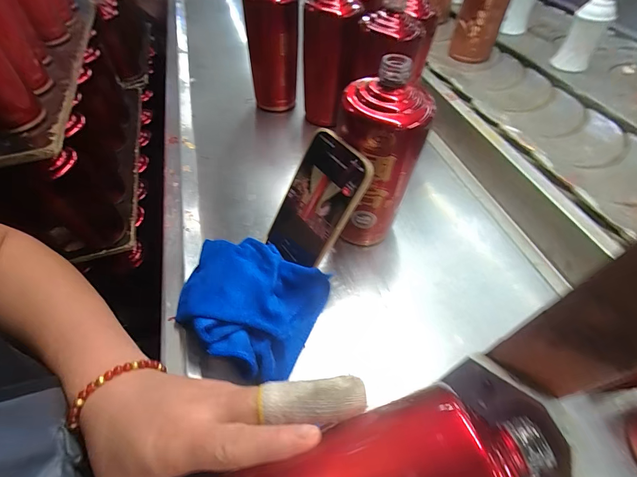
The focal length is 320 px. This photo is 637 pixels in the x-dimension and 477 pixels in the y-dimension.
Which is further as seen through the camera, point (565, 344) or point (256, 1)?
point (256, 1)

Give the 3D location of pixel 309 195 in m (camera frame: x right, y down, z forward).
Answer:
(-0.009, -0.043, 0.317)

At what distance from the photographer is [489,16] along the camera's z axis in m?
0.55

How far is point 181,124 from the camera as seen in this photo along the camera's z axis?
55.1 cm

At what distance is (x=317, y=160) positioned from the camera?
30.4 centimetres

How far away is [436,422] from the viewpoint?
169 millimetres

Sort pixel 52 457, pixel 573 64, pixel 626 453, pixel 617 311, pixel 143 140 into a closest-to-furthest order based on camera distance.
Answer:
pixel 617 311 < pixel 52 457 < pixel 626 453 < pixel 573 64 < pixel 143 140

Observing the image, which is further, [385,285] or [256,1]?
[256,1]

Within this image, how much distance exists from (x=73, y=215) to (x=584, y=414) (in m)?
0.69

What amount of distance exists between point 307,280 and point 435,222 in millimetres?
194

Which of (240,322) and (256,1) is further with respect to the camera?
(256,1)

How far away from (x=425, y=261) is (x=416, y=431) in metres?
0.24

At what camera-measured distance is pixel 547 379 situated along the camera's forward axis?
0.569 ft

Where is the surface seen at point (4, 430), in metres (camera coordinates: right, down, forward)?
(-0.166, 0.102, 0.169)

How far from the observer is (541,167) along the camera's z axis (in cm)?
43.0

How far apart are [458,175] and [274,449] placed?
1.425 ft

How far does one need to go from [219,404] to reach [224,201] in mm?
295

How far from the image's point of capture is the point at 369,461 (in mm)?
163

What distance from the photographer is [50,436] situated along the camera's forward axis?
18.7 cm

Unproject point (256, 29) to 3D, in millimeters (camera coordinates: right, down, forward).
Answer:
(-108, -366, 559)

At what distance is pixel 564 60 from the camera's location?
1.783ft

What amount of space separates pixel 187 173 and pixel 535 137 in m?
0.51

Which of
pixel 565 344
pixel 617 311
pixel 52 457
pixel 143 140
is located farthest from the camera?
pixel 143 140
